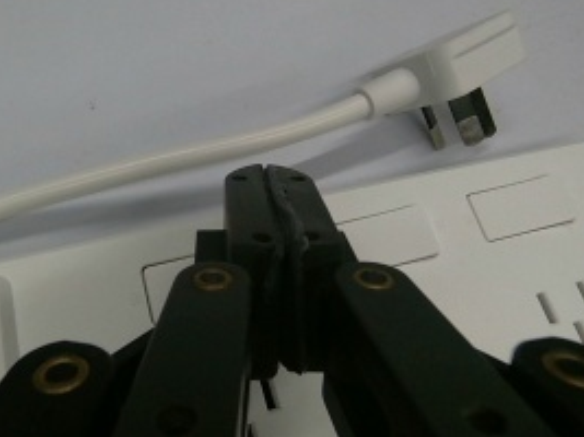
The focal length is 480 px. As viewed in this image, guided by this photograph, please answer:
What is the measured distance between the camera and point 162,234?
11.0 centimetres

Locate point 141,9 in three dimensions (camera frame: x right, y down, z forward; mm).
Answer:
(-53, -74, 160)

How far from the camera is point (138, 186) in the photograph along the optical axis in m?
0.140

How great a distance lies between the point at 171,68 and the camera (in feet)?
0.508

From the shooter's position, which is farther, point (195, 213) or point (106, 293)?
point (195, 213)

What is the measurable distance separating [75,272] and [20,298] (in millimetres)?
13

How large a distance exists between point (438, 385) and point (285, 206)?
0.142 ft

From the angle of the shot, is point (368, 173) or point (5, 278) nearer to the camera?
point (5, 278)

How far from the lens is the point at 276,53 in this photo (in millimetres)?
167

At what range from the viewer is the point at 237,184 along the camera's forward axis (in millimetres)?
96

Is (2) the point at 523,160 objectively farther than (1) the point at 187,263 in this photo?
Yes

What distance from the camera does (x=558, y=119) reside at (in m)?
0.187

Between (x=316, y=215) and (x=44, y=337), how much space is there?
0.063 m

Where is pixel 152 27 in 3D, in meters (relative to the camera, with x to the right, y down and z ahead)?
(-0.049, -0.067, 0.158)

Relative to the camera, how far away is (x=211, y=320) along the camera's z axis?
0.064 meters

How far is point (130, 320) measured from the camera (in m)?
0.102

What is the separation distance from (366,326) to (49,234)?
0.333 feet
